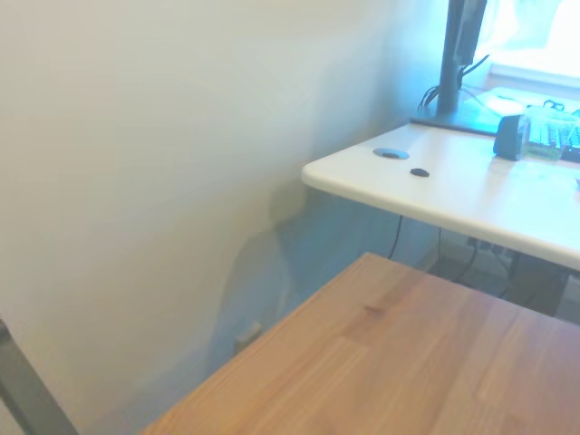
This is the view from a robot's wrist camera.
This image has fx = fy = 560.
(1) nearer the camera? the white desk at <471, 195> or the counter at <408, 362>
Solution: The counter
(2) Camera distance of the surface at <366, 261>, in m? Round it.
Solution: Approx. 0.65 meters
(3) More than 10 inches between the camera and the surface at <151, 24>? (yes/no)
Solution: Yes
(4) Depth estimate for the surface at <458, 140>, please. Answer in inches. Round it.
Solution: Approx. 44 inches
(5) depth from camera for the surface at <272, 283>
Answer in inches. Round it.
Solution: Approx. 42 inches
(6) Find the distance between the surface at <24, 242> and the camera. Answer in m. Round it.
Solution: Approx. 0.57 meters
